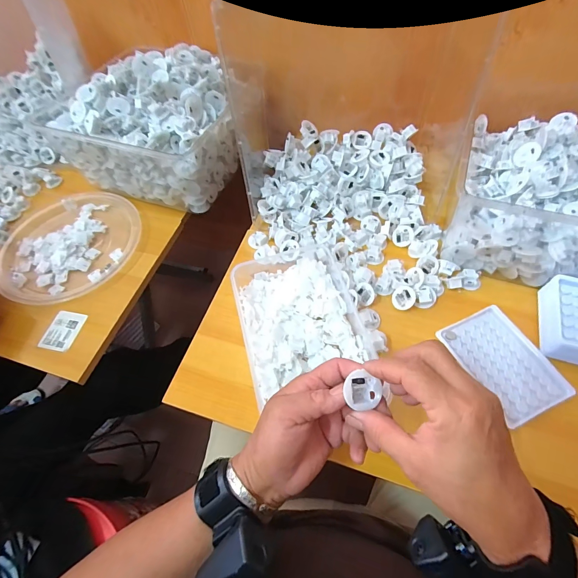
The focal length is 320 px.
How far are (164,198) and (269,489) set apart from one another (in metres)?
0.483

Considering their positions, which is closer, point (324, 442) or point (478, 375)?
point (324, 442)

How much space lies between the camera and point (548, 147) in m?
0.431

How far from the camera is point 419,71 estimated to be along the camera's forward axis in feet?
1.668

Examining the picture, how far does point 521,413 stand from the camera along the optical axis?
0.362 metres

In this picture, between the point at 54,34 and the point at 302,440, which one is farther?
the point at 54,34

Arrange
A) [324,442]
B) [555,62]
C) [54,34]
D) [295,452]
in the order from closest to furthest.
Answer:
1. [295,452]
2. [324,442]
3. [555,62]
4. [54,34]

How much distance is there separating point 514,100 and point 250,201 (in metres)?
0.477

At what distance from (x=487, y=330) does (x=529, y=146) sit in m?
0.258

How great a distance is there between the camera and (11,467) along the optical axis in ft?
1.450

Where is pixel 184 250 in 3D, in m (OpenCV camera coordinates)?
(-0.323, -0.120, 0.988)

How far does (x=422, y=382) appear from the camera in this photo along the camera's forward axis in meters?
0.217

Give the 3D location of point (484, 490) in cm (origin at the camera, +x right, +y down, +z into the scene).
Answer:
(11.9, 12.3, 19.5)

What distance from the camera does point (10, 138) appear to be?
2.221ft

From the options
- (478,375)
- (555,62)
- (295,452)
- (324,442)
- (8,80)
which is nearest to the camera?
(295,452)

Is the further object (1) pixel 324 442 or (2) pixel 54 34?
(2) pixel 54 34

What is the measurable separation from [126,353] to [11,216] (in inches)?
12.94

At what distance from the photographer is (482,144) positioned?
1.698 ft

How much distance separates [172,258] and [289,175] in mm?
556

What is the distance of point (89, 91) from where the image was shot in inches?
19.33

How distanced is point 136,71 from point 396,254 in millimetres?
513

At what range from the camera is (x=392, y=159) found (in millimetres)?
531

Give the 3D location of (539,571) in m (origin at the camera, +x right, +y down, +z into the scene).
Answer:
(0.150, 0.170, 0.192)
